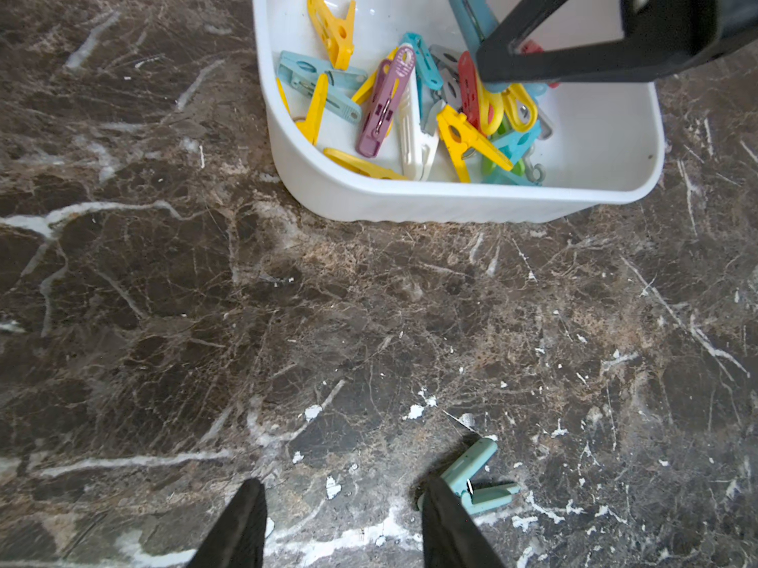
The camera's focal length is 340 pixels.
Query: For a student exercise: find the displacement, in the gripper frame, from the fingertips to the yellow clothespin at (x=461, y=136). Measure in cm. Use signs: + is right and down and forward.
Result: (7, -8, 17)
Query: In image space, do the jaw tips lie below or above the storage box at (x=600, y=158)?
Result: below
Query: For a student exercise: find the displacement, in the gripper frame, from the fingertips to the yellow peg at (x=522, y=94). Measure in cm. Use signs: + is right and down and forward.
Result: (11, -10, 18)
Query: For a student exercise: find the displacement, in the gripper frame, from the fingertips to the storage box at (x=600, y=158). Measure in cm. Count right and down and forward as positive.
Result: (18, -7, 19)
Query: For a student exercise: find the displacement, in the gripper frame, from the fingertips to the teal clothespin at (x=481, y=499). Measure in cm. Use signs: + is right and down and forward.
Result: (8, 10, 7)
